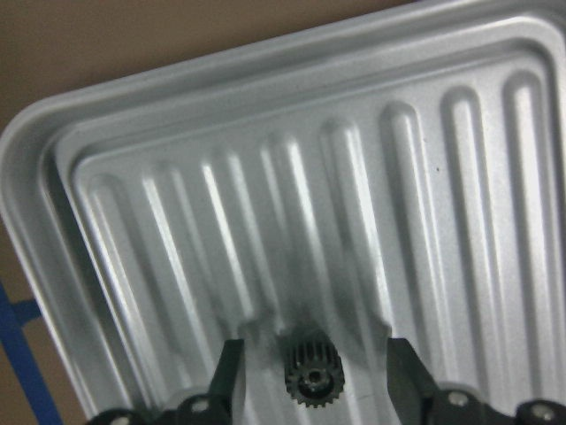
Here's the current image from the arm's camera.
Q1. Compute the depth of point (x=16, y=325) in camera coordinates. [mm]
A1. 155 mm

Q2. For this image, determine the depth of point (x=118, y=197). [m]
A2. 0.142 m

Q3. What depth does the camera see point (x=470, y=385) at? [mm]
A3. 161 mm

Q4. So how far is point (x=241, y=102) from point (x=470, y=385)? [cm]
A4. 13.8 cm

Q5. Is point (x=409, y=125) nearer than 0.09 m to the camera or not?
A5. no

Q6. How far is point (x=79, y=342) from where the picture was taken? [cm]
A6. 14.6 cm

